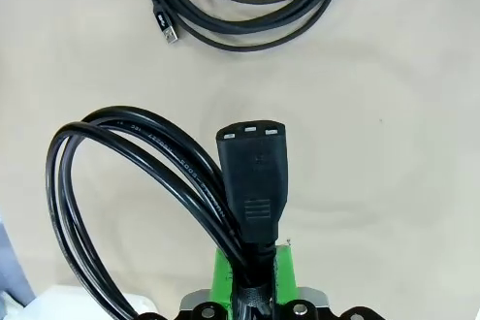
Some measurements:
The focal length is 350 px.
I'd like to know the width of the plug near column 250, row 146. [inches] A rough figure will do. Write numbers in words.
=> one inch
